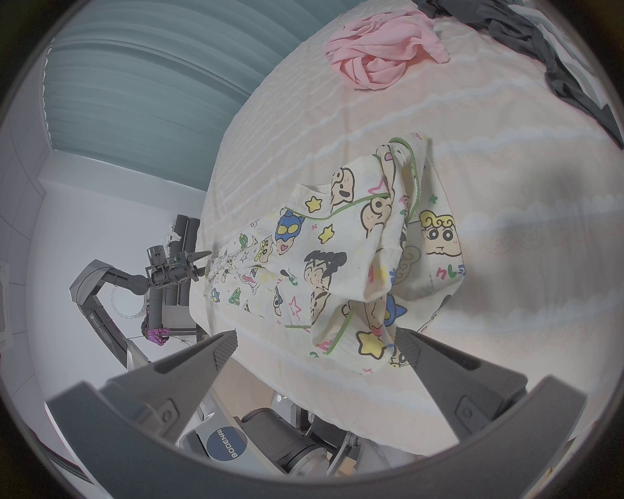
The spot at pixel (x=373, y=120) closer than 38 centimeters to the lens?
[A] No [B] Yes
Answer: B
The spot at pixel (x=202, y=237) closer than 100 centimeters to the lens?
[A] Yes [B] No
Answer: A
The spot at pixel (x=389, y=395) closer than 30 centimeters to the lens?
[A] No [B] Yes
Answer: B
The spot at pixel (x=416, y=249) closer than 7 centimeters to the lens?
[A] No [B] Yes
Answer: A
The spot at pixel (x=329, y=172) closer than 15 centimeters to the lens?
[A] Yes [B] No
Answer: B
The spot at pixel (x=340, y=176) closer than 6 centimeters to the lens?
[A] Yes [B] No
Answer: B
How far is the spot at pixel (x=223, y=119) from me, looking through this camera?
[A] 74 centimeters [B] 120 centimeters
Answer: B
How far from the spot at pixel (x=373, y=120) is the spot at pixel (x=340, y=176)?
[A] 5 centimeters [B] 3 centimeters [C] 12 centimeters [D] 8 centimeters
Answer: C
